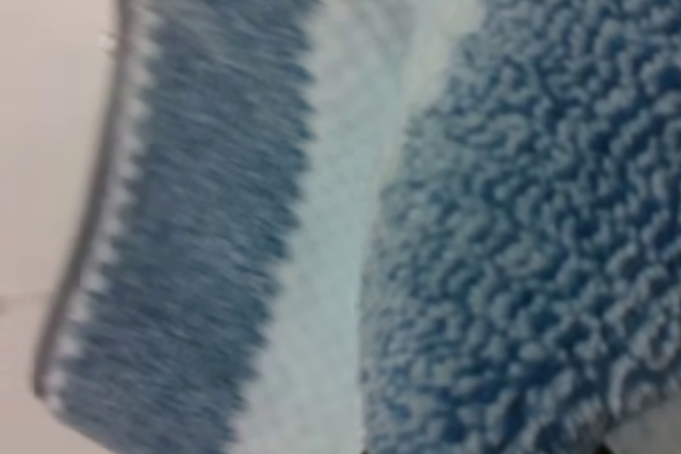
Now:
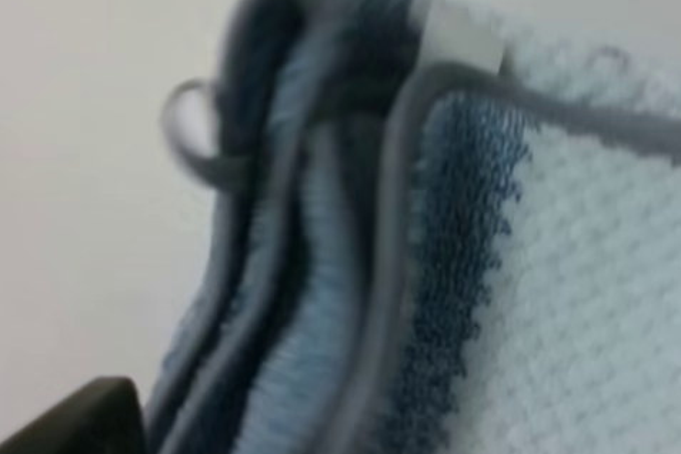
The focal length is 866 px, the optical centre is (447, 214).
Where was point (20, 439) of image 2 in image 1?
on the gripper
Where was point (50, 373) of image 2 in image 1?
out of view
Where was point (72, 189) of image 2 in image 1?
out of view
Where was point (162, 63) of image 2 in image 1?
out of view
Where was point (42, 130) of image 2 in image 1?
out of view
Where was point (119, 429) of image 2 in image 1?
on the gripper
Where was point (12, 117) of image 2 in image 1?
out of view
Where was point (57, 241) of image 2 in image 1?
out of view
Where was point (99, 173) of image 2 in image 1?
out of view
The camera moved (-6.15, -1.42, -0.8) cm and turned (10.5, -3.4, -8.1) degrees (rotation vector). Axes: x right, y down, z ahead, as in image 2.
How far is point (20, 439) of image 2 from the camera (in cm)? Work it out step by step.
Same point in image 1: it moves with the camera, so can't triangulate
Depth by eye: about 10.0 cm
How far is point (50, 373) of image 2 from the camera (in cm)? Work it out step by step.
Same point in image 1: out of view, so can't triangulate
Depth by eye: about 29.6 cm
